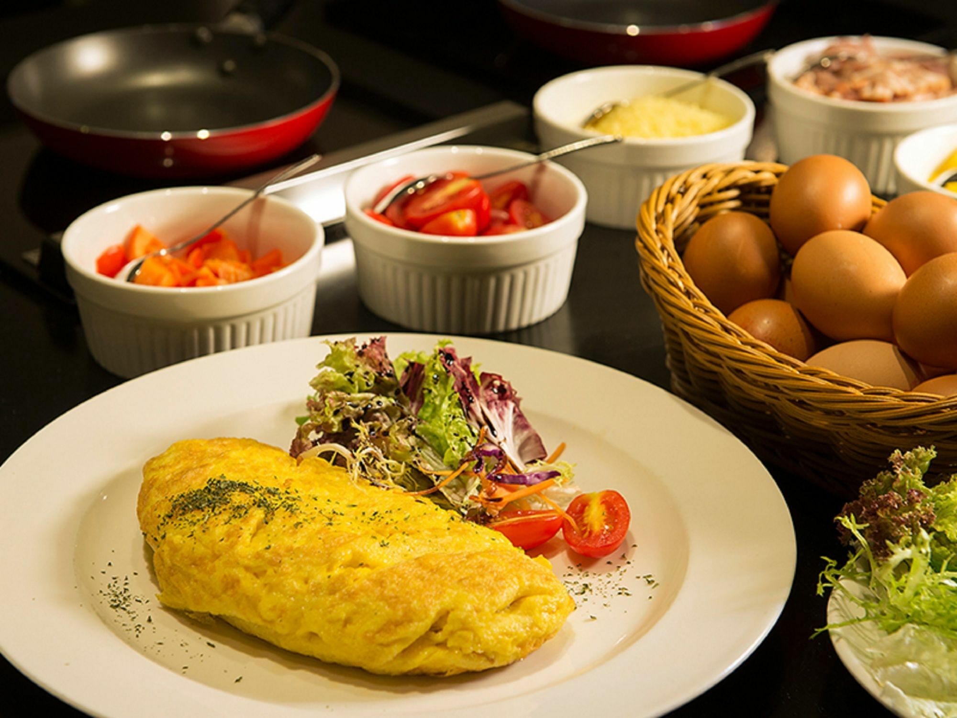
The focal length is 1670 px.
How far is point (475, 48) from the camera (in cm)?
105.7
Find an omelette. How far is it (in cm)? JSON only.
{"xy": [339, 565], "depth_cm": 58.5}
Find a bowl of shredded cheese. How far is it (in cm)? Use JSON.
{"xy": [642, 130], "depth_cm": 85.2}
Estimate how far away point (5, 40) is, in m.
1.038
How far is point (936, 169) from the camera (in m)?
0.812
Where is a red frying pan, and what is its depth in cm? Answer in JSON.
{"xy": [173, 96], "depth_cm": 92.5}
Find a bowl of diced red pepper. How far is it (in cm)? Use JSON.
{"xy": [194, 280], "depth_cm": 72.5}
